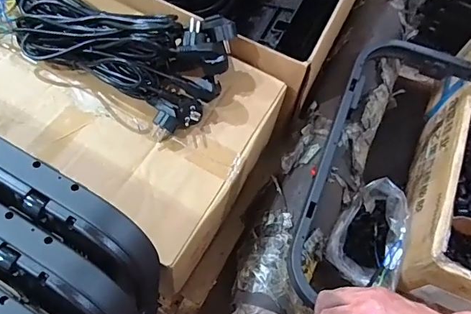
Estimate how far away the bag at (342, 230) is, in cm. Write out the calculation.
Endpoints: (385, 177), (385, 287)
Real size ≈ 19.7 cm
Apparent size = 287 - 177 = 110 px
Focal length ≈ 410 px
Distance = focal length · real size / apparent size = 410 · 19.7 / 110 = 73.4 cm
